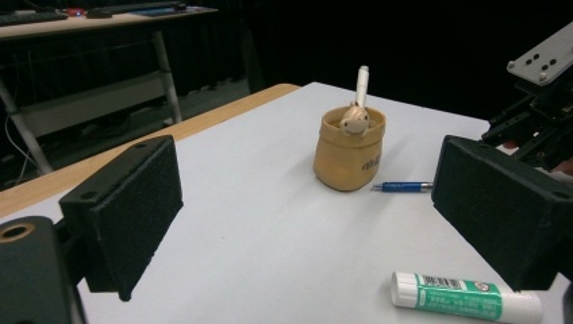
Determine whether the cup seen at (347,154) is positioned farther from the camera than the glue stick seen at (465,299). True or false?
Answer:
true
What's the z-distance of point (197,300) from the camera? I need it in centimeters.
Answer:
23.4 cm
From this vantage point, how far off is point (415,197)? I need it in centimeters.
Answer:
33.6 cm
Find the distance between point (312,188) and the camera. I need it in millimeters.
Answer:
356 mm
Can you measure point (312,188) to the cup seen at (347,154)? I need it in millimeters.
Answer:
64 mm
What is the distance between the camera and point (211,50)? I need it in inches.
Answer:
99.8 in
